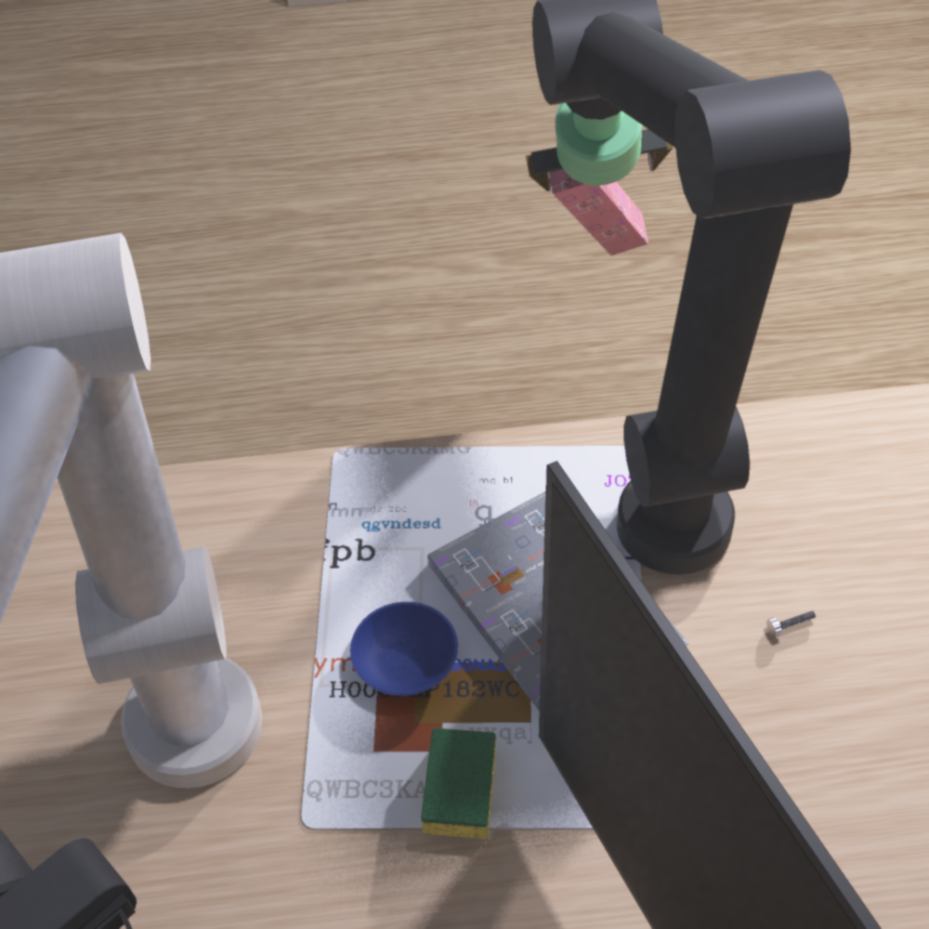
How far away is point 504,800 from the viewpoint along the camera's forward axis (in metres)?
1.242

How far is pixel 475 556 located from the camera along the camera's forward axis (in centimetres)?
138.1

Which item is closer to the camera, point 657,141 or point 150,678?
point 150,678

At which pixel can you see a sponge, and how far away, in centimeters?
[459,783], 121.9 centimeters

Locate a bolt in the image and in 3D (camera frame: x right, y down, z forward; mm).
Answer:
(787, 623), at (304, 150, 1332)

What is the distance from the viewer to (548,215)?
2.854 meters

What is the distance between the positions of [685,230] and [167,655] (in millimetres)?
1931

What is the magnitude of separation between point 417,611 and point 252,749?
7.86 inches

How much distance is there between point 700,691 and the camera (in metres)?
0.789

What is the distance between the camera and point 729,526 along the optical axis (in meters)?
1.374

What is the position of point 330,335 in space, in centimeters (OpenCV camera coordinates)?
(-25.3, -24.2, 266.5)

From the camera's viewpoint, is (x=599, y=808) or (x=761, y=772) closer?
(x=761, y=772)

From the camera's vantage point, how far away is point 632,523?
4.521 ft

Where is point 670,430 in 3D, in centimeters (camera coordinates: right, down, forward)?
(18.1, -3.0, 124.5)

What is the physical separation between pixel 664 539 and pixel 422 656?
0.259 m

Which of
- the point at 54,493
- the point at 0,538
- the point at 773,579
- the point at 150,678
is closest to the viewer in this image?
the point at 0,538

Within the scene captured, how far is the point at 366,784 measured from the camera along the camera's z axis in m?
1.255

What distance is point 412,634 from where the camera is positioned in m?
1.344

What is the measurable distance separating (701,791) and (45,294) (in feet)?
1.688
